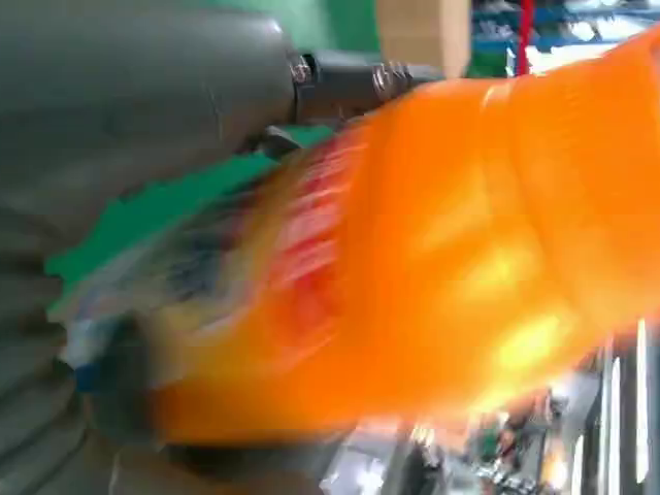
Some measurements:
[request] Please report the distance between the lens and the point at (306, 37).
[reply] I'd estimate 22.5 in.
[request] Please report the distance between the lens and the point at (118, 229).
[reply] I'd estimate 14.4 in.
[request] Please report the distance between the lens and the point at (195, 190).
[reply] I'd estimate 17.1 in.
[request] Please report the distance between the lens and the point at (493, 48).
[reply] I'd estimate 101.8 in.
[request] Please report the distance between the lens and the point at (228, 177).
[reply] I'd estimate 18.6 in.
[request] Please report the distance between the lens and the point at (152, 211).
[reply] I'd estimate 15.4 in.
